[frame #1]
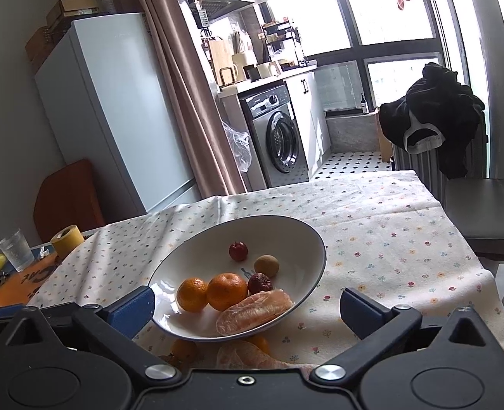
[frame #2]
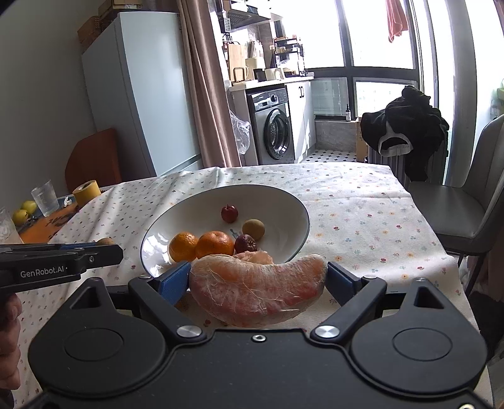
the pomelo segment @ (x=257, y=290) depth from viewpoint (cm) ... 12
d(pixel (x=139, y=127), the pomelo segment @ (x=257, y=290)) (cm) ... 107
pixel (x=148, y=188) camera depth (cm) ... 53
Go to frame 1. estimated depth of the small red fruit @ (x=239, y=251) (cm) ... 37
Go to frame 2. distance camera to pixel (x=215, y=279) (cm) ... 12
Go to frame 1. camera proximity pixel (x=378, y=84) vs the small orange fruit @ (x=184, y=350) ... small orange fruit @ (x=184, y=350)
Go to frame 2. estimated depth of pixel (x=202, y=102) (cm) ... 117
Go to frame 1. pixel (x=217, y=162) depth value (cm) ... 138
